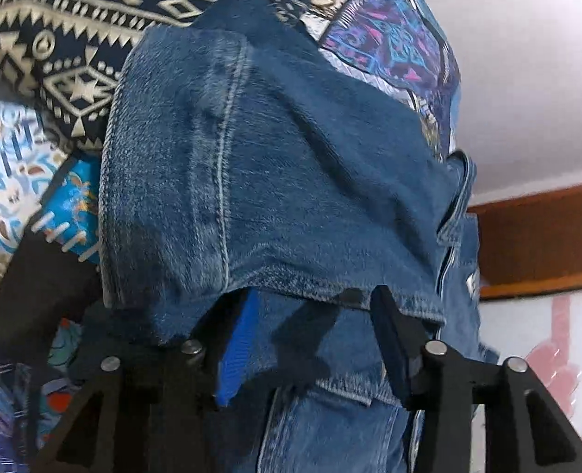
In this picture, how far from the camera is the point at <471, 171>? Answer in a sentence.
Answer: The camera is 0.260 meters from the point at <471, 171>.
In this picture, how far from the camera is the point at <507, 354>? Answer in a sentence.
Answer: The camera is 0.942 meters from the point at <507, 354>.
In this picture, how far from the camera is the point at <408, 432>? Answer in a sentence.
Answer: The camera is 0.178 meters from the point at <408, 432>.
In this picture, how far from the camera is the point at <512, 176>? Answer in a sentence.
Answer: The camera is 1.664 meters from the point at <512, 176>.
In this picture, how far from the camera is the point at <539, 143>? Answer in a sentence.
Answer: The camera is 1.287 meters from the point at <539, 143>.
In this picture, how far from the camera is the point at <522, 350>? Answer in a sentence.
Answer: The camera is 0.896 meters from the point at <522, 350>.
How much distance separates the camera from the point at <505, 229>? Tell me briefly.
Answer: Around 1.689 meters.
